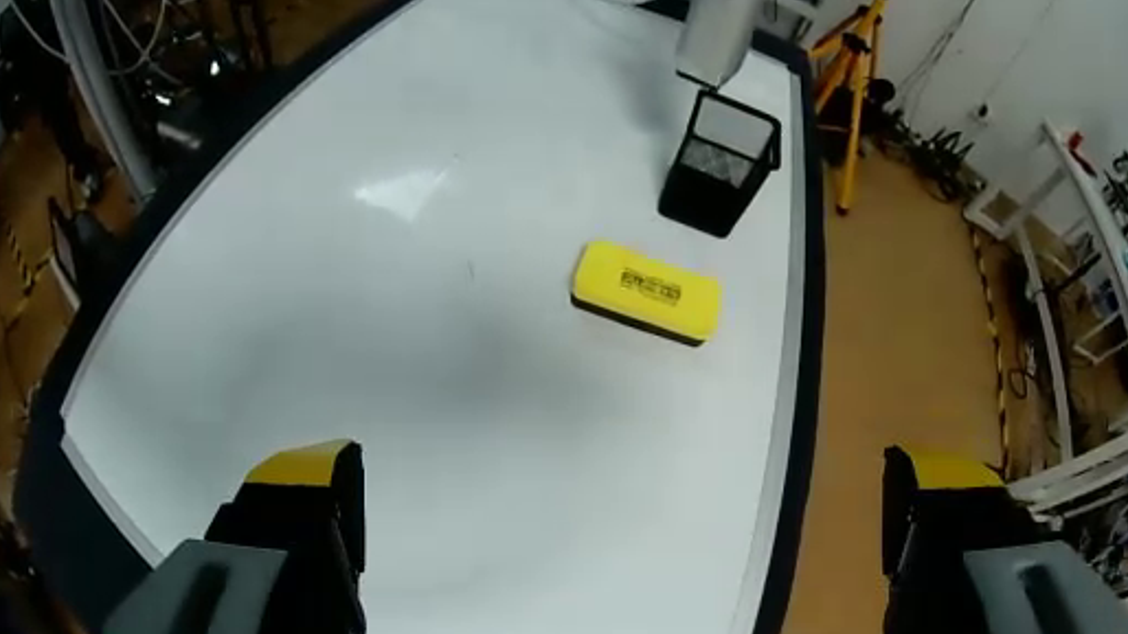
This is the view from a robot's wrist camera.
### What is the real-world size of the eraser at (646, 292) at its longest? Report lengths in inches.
About 4.4 inches

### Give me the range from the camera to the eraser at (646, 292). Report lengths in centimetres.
About 33.8 centimetres

